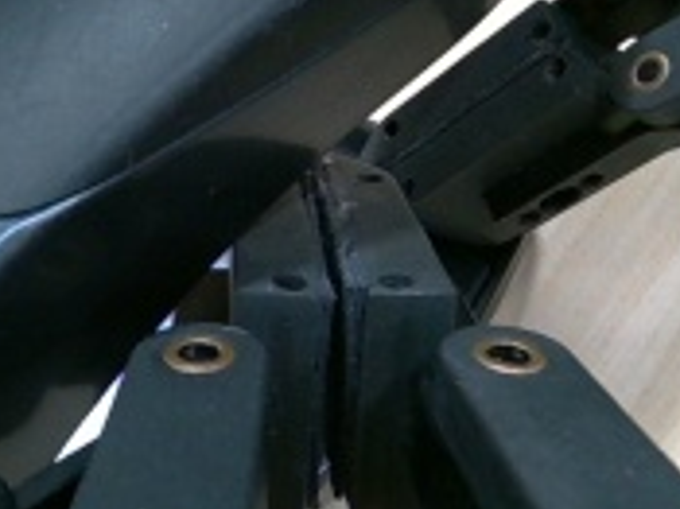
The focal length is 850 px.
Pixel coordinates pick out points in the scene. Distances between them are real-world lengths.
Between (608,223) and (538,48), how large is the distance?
59 mm

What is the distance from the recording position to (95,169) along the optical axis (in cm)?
7.5

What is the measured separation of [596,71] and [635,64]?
0.033ft

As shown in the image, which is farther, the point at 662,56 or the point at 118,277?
the point at 662,56

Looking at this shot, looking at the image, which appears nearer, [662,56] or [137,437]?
[137,437]

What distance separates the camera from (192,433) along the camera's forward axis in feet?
0.20

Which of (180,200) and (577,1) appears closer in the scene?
(180,200)

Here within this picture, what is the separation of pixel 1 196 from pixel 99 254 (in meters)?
0.01

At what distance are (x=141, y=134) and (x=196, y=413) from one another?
0.092 feet

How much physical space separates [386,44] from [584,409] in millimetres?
46

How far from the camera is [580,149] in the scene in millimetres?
122

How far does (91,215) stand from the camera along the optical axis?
76 mm

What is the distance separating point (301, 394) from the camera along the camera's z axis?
0.258 ft

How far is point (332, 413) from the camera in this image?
8.5 centimetres

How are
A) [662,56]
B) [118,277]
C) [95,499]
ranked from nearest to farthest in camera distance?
[95,499]
[118,277]
[662,56]

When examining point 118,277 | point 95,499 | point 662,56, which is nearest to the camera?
point 95,499

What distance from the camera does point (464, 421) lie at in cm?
6.7

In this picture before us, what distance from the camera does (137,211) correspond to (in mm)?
74

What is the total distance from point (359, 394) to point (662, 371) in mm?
91

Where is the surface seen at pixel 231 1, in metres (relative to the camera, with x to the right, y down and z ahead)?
(-0.010, -0.024, 0.079)

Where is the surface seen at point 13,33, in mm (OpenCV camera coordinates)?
(-32, -22, 79)

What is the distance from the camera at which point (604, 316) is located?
15.7 centimetres

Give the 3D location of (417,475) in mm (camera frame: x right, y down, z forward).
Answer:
(7, 20, 77)
